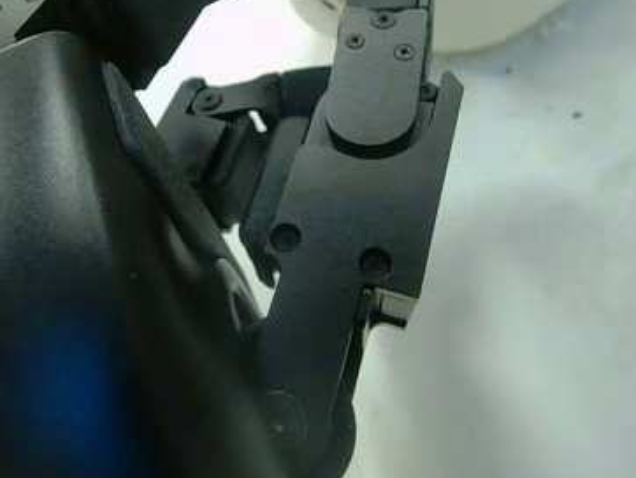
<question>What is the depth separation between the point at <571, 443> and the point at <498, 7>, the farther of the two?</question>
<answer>Depth difference is 33 mm.</answer>
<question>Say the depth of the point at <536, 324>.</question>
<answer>About 134 mm from the camera.</answer>
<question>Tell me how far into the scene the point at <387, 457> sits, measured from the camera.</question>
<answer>It's about 143 mm away.</answer>
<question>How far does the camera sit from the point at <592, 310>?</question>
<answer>Estimated at 128 mm.</answer>
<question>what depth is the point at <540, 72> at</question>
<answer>The point at <540, 72> sits about 157 mm away.</answer>
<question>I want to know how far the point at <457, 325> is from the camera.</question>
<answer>I'd estimate 144 mm.</answer>
